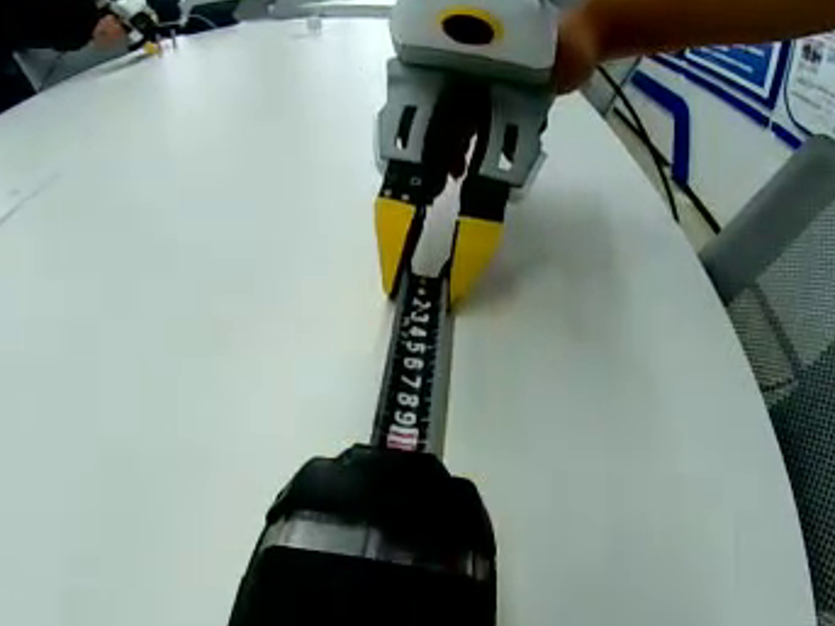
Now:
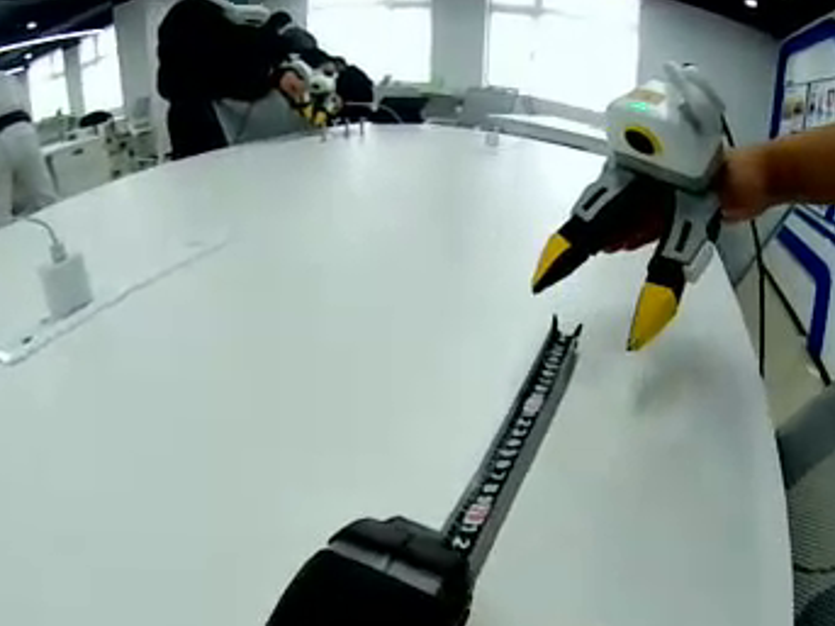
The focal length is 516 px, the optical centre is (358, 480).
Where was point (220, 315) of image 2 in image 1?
[51, 265]
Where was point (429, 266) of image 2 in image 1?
[275, 157]
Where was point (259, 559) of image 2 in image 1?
[168, 549]
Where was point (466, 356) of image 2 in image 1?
[342, 243]
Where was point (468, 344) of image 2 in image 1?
[341, 229]
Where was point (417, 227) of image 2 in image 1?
[252, 121]
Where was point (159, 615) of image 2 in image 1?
out of view
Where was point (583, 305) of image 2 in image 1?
hidden
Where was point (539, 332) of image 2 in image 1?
hidden
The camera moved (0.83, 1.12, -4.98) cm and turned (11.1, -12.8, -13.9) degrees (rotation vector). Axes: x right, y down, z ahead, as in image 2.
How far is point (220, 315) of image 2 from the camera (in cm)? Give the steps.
Same point in image 1: (51, 265)
Lens distortion: too large to triangulate
Depth by eye ≈ 40.3 cm
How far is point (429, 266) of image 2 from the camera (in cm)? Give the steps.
Same point in image 1: (275, 157)
Lens distortion: too large to triangulate
Depth by eye ≈ 48.2 cm
